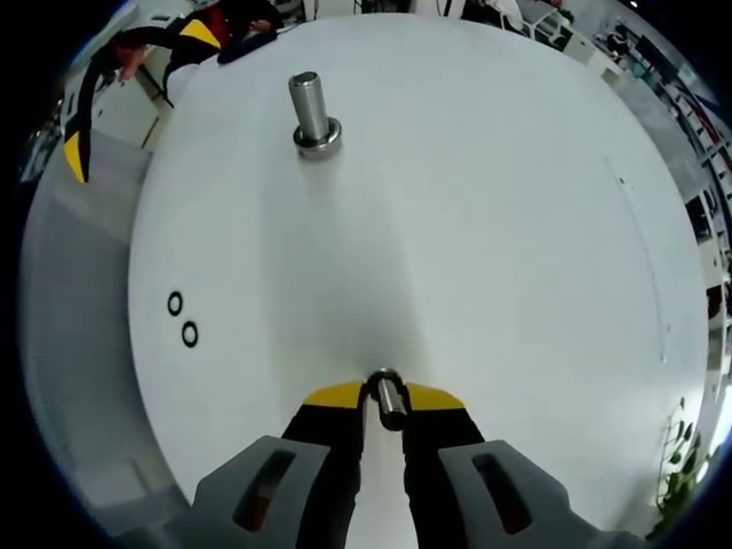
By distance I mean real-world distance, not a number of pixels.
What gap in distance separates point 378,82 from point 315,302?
21.9 centimetres

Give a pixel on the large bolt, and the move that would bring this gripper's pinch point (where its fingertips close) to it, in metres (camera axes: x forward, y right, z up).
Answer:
(311, 114), offset (-0.004, -0.042, 0.163)

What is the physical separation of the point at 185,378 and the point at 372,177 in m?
0.195

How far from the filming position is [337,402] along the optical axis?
3.19 inches

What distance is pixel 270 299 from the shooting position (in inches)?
5.41

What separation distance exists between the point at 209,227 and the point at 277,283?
0.077m

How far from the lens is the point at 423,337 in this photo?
0.133 m

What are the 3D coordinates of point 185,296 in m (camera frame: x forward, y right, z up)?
(0.137, -0.136, -0.012)

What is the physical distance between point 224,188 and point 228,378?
140 mm

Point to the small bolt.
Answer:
(388, 396)

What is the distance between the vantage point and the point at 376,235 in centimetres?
14.7

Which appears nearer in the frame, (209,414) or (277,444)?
(277,444)

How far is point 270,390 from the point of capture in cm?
12.5

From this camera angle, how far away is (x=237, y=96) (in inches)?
7.35

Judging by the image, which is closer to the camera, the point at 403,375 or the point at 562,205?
the point at 403,375

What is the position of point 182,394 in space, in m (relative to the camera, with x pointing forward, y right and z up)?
(0.121, -0.140, -0.083)

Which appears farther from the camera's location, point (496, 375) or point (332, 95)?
point (332, 95)

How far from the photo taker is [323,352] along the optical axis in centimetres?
13.1

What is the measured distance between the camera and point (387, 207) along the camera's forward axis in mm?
151
